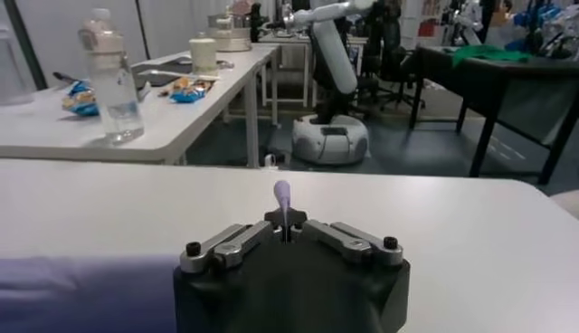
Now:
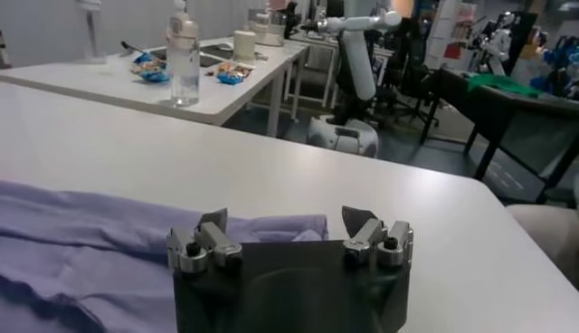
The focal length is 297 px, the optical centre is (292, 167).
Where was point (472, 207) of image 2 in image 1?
[532, 228]
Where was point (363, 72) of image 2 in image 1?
[340, 64]
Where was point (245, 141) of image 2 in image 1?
[203, 180]
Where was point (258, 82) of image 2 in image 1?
[222, 95]
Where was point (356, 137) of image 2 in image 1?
[344, 133]
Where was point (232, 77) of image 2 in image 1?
[190, 94]
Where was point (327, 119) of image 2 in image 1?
[310, 120]
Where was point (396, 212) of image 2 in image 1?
[431, 260]
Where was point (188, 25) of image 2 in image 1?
[106, 37]
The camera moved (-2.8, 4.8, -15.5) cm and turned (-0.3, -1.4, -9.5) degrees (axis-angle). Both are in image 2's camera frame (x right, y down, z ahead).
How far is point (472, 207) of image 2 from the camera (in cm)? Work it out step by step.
In image 1: (532, 228)
Lens distortion: small
With the camera's turn undone = (532, 228) rotated by (0.3, 1.4, 9.5) degrees = (530, 268)
Disparity in y = 268 - 207 = 61 px
Pixels from centre = 268 - 167 = 101 px
Depth = (focal length × move down - pixels from centre × move ahead) / disparity = (297 × 4.8 - 101 × (-15.5)) / 61 = (1425.6 - (-1565.5)) / 61 = 2991.1 / 61 = 49.0 cm
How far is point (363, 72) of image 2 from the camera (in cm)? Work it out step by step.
In image 1: (340, 64)
Lens distortion: small
With the camera's turn undone = (340, 64) rotated by (0.3, 1.4, 9.5) degrees = (364, 72)
Disparity in x = 364 - 363 = 1 px, too small to triangulate
Depth by eye ≈ 196.3 cm
